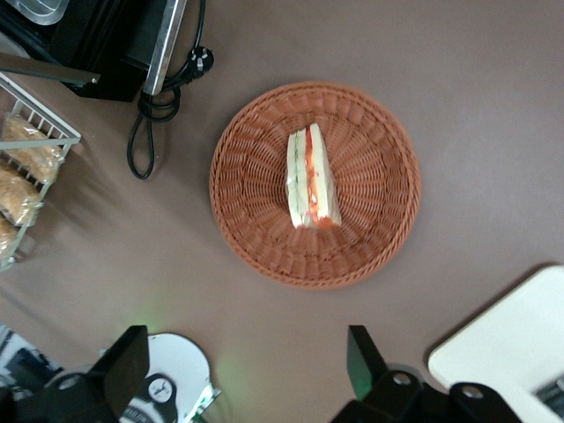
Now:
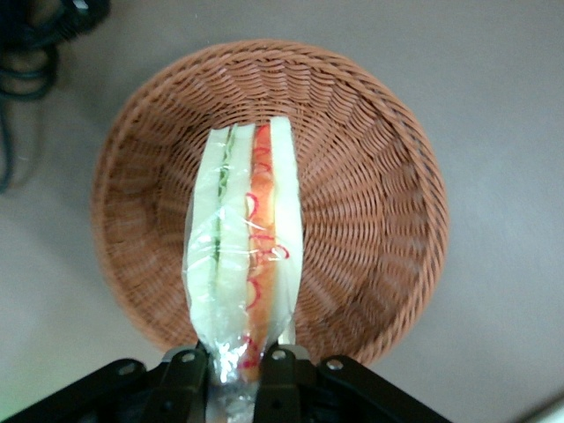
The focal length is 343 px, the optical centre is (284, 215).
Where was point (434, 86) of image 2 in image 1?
[412, 98]
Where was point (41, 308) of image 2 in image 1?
[168, 252]
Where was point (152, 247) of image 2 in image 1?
[242, 206]
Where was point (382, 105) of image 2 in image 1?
[379, 115]
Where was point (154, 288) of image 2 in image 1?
[246, 231]
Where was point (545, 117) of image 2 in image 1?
[481, 113]
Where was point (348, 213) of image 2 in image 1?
[363, 178]
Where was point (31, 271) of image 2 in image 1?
[161, 228]
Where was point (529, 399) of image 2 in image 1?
[484, 293]
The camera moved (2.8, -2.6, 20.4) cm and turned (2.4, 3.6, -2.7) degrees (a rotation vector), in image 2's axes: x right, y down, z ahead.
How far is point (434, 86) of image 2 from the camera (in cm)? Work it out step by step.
Same point in image 1: (412, 98)
Lens distortion: small
With the camera's turn undone = (412, 98) rotated by (-2.4, -3.6, 2.7) degrees = (391, 122)
Disparity in x = 391 - 434 = -43 px
Pixels from centre = 391 - 284 = 107 px
Depth = (focal length * move right - pixels from centre * move ahead) / disparity = (343 * 2.8 - 107 * 20.4) / (-43) = (960.4 - 2182.8) / (-43) = -1222.4 / (-43) = 28.4 cm
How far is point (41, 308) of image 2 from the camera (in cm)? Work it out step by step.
Same point in image 1: (168, 252)
Lens distortion: small
With the camera's turn undone = (168, 252) rotated by (-2.4, -3.6, 2.7) degrees = (141, 261)
Disparity in x = 141 - 41 = 100 px
Pixels from centre = 141 - 284 = -143 px
Depth = (focal length * move right - pixels from centre * move ahead) / disparity = (343 * 2.8 - (-143) * 20.4) / 100 = (960.4 - (-2917.2)) / 100 = 3877.6 / 100 = 38.8 cm
